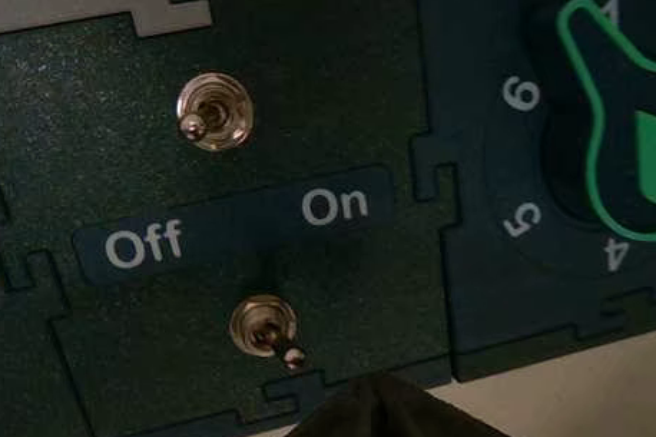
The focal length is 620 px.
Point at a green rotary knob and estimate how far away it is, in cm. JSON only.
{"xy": [646, 122], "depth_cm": 14.0}
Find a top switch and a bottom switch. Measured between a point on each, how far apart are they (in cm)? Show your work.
Top switch: pixel (212, 111), depth ≈ 13.9 cm
Bottom switch: pixel (268, 330), depth ≈ 15.7 cm
Gap across the image ≈ 5.1 cm
Depth gap = 15.7 - 13.9 = 1.8 cm
Total distance = sqrt(gap across the image^2 + depth gap^2) = sqrt(5.1^2 + 1.8^2) = 5.4 cm
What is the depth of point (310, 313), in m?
0.162
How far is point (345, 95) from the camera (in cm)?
14.5
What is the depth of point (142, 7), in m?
0.130
